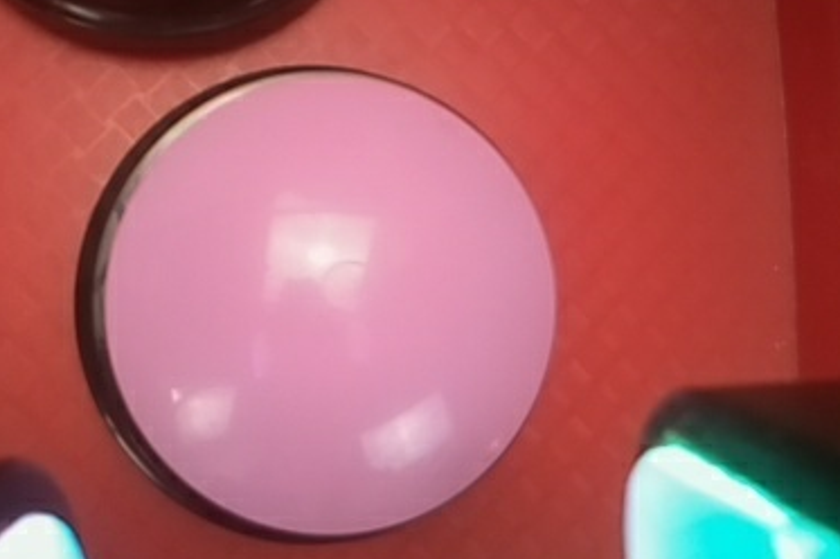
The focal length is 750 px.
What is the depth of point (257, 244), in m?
0.107
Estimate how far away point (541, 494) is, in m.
0.141
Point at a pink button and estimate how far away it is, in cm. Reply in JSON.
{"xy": [323, 282], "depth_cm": 10.7}
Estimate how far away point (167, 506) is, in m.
0.128
